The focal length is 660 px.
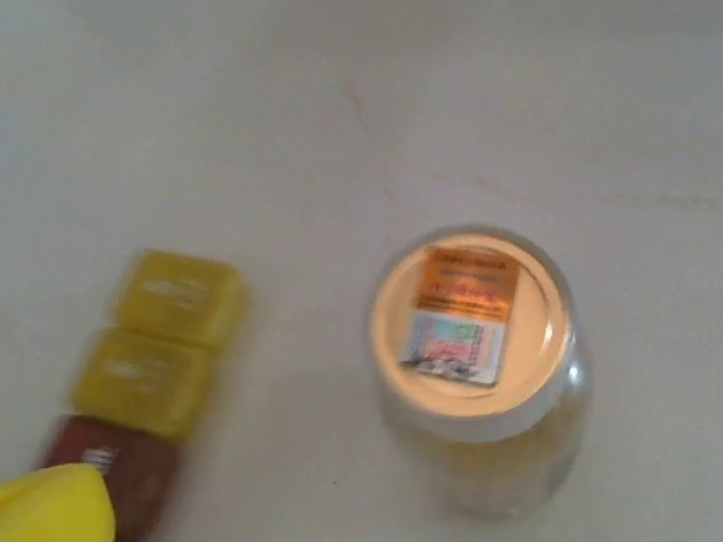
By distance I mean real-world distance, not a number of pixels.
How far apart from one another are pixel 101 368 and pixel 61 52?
190mm

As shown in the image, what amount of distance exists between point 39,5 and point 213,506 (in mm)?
281

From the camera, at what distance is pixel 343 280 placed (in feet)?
0.78

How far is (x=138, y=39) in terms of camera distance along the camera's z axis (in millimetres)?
324

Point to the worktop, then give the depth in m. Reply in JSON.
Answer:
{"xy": [641, 54], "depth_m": 0.250}

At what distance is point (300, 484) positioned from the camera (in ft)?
0.69

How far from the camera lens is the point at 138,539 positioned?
200mm

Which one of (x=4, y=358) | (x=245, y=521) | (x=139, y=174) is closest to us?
(x=245, y=521)

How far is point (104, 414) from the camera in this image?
0.688ft

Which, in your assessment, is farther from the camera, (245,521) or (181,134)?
(181,134)

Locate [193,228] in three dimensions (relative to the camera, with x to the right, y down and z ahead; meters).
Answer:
(-0.065, -0.017, 0.264)

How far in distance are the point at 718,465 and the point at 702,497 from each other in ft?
0.04

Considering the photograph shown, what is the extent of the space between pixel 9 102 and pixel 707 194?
0.31 m

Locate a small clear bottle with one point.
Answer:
(474, 355)

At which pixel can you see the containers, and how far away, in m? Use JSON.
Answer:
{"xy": [156, 355], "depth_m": 0.214}

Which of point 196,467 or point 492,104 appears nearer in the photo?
point 196,467

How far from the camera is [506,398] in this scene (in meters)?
0.11

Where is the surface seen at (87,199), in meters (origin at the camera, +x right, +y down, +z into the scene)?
(-0.113, -0.030, 0.284)

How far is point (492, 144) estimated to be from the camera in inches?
9.76

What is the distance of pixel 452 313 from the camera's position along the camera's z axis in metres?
0.12
